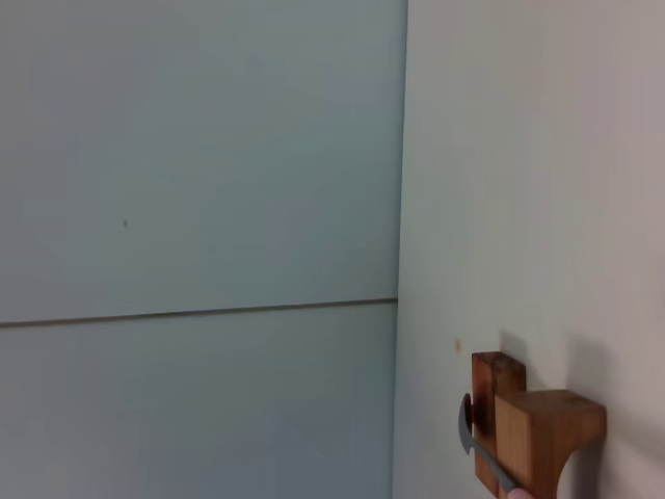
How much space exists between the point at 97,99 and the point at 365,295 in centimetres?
26.3

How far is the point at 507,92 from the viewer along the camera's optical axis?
304 millimetres

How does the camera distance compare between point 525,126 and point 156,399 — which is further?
point 156,399

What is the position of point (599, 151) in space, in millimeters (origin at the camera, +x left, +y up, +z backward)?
(-93, 36, -227)

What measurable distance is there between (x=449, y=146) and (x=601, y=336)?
7.64 inches

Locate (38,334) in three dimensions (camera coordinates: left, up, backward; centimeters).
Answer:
(23.8, -6.6, -50.2)

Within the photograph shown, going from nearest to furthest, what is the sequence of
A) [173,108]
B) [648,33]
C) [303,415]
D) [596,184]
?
1. [648,33]
2. [596,184]
3. [173,108]
4. [303,415]

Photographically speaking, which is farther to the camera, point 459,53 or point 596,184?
point 459,53

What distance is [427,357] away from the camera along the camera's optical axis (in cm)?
45.8

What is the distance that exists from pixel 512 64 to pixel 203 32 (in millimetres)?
272

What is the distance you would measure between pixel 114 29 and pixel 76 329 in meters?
0.233

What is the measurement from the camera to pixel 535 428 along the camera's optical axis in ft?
0.724

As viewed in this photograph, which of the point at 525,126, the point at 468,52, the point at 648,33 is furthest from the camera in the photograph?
the point at 468,52

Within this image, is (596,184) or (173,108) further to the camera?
(173,108)

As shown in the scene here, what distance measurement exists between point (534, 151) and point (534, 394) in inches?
4.13

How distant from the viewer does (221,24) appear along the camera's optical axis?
0.483m

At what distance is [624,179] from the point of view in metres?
0.212

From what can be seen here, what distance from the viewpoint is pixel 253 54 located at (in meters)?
0.490

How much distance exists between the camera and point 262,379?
0.540 meters

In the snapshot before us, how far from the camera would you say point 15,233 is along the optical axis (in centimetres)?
48.6

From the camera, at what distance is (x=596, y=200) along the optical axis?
0.748ft

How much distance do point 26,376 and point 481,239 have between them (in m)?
0.381

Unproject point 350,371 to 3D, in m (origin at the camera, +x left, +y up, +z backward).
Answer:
(-0.010, -0.106, -0.552)
